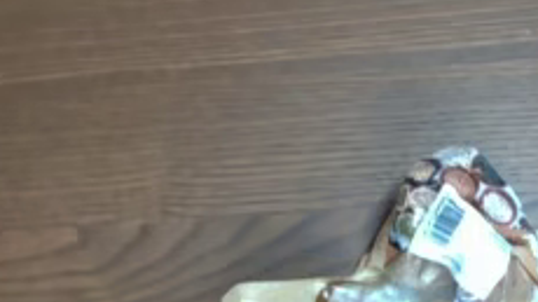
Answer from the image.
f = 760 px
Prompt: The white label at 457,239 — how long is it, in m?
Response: 0.047 meters.

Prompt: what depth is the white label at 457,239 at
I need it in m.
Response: 0.377 meters.

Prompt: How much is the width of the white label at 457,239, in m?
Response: 0.029 meters.

